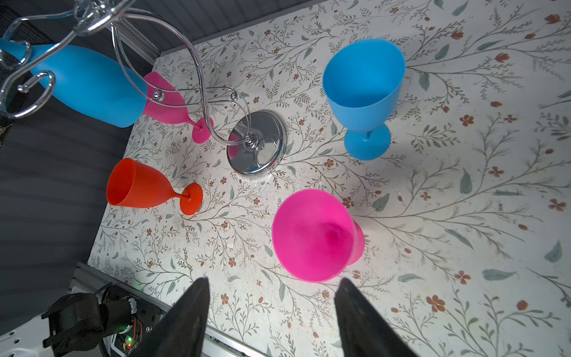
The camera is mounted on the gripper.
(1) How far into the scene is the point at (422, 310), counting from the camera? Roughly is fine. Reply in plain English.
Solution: 289 mm from the camera.
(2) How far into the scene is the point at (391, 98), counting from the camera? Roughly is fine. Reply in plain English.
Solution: 219 mm from the camera.
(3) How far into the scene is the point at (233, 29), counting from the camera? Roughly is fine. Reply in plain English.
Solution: 608 mm from the camera.
